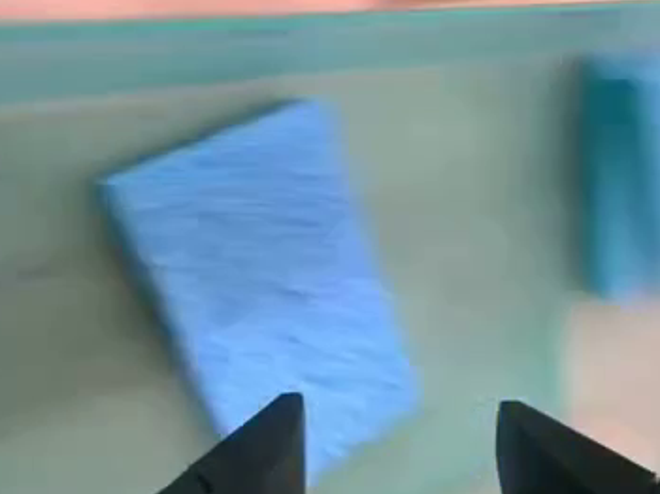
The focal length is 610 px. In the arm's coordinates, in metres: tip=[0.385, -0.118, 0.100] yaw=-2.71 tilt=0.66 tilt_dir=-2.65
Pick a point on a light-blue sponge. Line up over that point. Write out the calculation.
Light-blue sponge: pixel (259, 283)
Going straight down, the gripper lands at: (241, 331)
Offset right in the image ~ 0.006 m
Offset up in the image ~ 0.011 m
Image right, in the arm's axes = (cos(yaw), sin(yaw)) = (cos(-2.71), sin(-2.71)) = (-0.908, -0.418)
Image up, in the arm's axes = (-sin(yaw), cos(yaw)) = (0.418, -0.908)
Move = offset right * image right + offset up * image up = 0.006 * (-0.908, -0.418) + 0.011 * (0.418, -0.908) = (-0.001, -0.012) m
Goal = tip + move = (0.385, -0.118) + (-0.001, -0.012) = (0.384, -0.130) m
Distance to move = sqrt((-0.001)**2 + (-0.012)**2) = 0.012 m
Already lined up (within 0.02 m)? 0.012 < 0.02, so yes
